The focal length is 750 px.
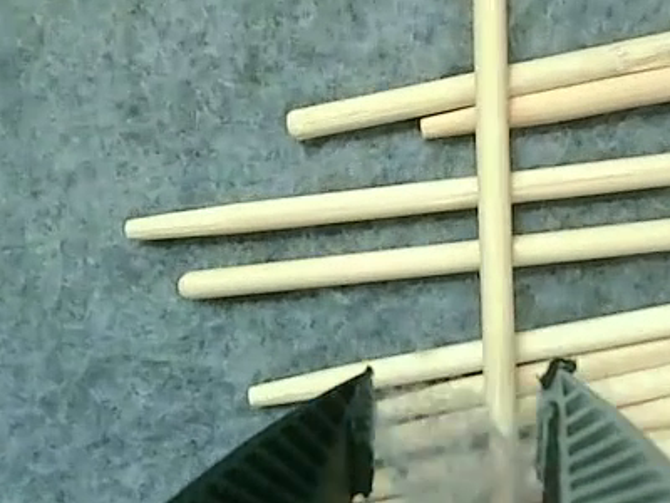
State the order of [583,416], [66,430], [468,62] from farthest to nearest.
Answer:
[66,430], [468,62], [583,416]

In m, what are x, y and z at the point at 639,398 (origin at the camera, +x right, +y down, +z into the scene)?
(0.053, 0.026, 0.128)

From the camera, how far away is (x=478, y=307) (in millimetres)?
138

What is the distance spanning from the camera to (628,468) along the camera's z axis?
9.9cm

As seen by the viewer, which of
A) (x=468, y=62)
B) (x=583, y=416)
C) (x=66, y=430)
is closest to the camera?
(x=583, y=416)

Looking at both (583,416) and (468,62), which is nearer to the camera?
(583,416)

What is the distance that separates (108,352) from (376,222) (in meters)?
0.062

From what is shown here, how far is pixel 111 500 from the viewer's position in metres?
0.162

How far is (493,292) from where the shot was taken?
132 millimetres

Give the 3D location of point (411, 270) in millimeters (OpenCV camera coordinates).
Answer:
(14, 3, 136)

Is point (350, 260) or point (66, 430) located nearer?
point (350, 260)

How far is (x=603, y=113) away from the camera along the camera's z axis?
0.424 ft

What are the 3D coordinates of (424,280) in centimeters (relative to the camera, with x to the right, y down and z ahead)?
(1.7, 0.5, 14.0)

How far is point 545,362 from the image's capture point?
13.4 centimetres

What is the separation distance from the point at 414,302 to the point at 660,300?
0.146 ft

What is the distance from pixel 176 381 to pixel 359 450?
0.049 metres

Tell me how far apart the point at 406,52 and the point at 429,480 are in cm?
8.0

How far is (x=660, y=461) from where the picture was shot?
0.100 metres

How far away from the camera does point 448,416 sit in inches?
5.44

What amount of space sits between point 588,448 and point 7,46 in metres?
0.132

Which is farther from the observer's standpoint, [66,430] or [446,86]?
[66,430]

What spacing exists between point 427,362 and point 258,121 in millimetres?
55

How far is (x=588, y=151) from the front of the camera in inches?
5.12
